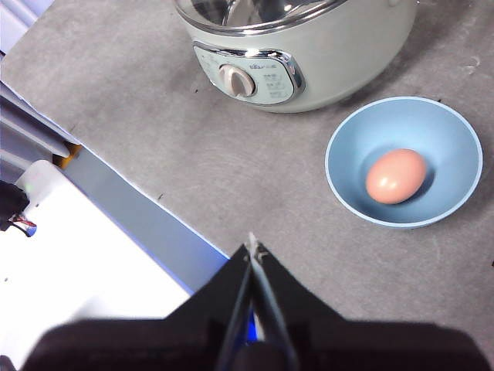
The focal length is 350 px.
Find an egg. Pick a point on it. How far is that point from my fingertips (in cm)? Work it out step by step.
Where the fingertips would meet: at (252, 251), depth ≈ 13.4 cm
Egg: at (397, 175), depth ≈ 30.5 cm
Forward = object depth − fingertip depth = 30.5 − 13.4 = 17.1 cm
Right of the fingertips ≈ 12.6 cm
Down from the fingertips ≈ -3.3 cm
Distance = √(forward² + right² + down²) = √(17.1² + 12.6² + (-3.3)²) = 21.5 cm
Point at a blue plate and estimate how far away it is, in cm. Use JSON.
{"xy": [422, 125], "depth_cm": 32.2}
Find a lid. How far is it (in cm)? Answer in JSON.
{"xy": [244, 15], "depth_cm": 41.1}
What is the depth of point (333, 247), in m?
0.34
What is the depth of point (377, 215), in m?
0.32
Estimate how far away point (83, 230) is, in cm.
46.3
